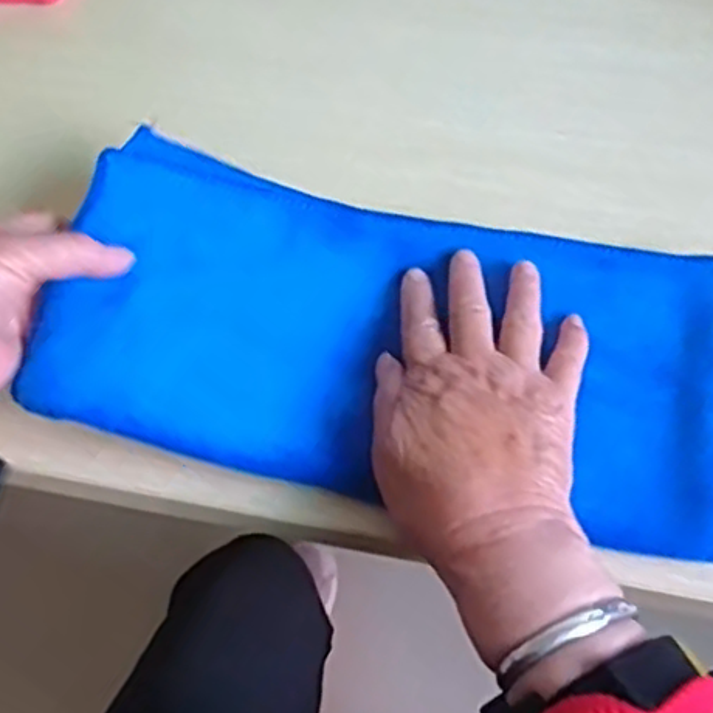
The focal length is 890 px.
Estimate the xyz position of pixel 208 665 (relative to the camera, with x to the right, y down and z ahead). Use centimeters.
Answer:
(-9.9, 20.7, 60.1)

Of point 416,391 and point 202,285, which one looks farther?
point 202,285

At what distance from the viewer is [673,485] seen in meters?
0.39

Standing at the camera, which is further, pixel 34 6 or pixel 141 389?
pixel 34 6

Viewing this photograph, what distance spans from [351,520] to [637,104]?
32.8 centimetres

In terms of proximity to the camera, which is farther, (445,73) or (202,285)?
(445,73)

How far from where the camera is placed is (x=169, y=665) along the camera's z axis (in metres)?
0.61

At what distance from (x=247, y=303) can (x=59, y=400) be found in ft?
0.33

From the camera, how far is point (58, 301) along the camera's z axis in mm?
420

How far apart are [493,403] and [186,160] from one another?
224mm

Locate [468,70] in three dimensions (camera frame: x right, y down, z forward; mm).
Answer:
(75, -192, 589)

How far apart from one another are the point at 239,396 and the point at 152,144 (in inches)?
6.11

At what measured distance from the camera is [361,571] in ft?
3.88

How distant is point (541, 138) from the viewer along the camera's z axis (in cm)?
55.0

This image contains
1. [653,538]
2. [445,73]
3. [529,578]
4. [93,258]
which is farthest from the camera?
[445,73]

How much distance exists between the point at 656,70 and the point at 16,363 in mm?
428

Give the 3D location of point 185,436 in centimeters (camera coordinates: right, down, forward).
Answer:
(-7.9, 3.7, 41.2)

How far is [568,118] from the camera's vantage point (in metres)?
0.56

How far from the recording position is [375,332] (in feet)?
1.48

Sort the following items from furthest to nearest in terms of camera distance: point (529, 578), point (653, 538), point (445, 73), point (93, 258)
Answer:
1. point (445, 73)
2. point (93, 258)
3. point (653, 538)
4. point (529, 578)

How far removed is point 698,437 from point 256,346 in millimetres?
213

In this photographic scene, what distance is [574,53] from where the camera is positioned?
58.6 cm

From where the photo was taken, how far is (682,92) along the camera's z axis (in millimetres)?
552
